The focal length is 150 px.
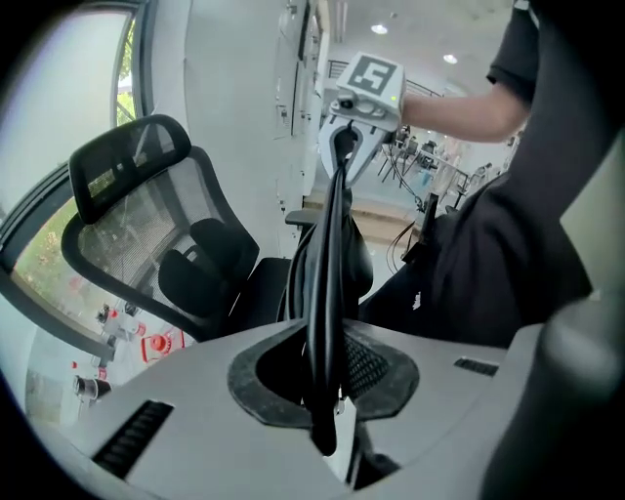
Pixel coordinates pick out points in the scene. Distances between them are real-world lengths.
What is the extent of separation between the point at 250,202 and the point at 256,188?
8.9 centimetres

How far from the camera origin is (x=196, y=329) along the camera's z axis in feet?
1.11

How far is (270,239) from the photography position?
2.825ft

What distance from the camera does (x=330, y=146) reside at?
0.646 ft

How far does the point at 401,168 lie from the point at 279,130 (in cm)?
285.1

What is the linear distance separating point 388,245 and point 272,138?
1.58 metres

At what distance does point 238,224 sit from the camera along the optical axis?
548 millimetres

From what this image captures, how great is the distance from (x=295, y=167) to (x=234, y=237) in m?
0.70

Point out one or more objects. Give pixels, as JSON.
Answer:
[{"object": "black bag", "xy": [336, 255]}]

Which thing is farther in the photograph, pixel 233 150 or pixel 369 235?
pixel 369 235

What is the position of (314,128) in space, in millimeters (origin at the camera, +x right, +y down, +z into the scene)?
(-5, -1252, 1296)

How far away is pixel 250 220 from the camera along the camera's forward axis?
77.3 cm

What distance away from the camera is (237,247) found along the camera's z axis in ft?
1.80

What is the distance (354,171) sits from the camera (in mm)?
193

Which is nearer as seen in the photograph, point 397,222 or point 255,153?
point 255,153

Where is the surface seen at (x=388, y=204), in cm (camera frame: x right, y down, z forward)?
(101.6, -60.5, 189.6)

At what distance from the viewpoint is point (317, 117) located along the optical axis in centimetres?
125.2

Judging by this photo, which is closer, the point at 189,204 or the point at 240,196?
the point at 189,204
